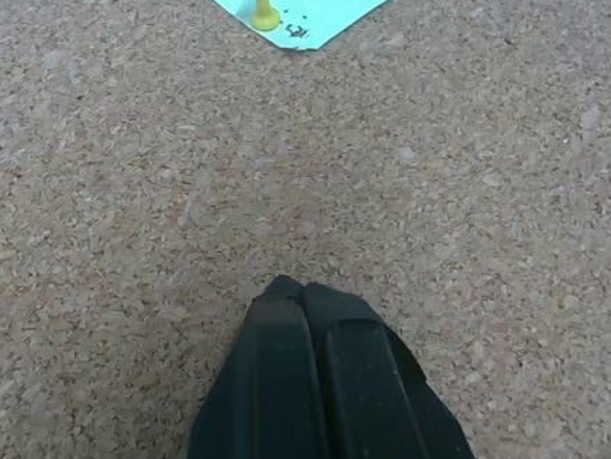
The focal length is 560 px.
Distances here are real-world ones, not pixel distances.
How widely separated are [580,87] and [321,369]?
110mm

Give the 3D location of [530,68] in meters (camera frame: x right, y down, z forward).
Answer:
(0.055, -0.040, 0.143)

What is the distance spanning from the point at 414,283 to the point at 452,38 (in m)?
0.071

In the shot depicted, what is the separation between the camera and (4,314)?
9.8 cm

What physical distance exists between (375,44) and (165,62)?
0.052 meters

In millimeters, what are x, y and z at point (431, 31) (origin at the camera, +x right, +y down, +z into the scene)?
(32, -50, 147)

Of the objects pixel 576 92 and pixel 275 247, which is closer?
pixel 275 247

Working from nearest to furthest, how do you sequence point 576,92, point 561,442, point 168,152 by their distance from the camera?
1. point 561,442
2. point 168,152
3. point 576,92

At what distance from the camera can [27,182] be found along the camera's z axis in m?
0.112

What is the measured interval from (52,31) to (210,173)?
0.059 meters

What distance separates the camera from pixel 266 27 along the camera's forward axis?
0.464 feet

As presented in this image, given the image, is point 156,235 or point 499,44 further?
point 499,44

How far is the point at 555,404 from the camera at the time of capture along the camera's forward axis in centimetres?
10.1

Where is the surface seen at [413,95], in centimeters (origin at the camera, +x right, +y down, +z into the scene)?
(2.5, -3.2, 13.5)

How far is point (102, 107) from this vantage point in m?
0.124

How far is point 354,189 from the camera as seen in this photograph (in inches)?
4.71

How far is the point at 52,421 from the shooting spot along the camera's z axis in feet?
0.293

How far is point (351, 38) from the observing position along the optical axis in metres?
0.143

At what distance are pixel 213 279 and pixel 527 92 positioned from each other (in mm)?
89

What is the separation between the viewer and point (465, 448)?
64 millimetres

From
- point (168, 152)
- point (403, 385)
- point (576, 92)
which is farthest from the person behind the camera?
point (576, 92)

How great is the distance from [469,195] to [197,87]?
0.216 ft

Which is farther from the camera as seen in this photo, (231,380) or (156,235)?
(156,235)
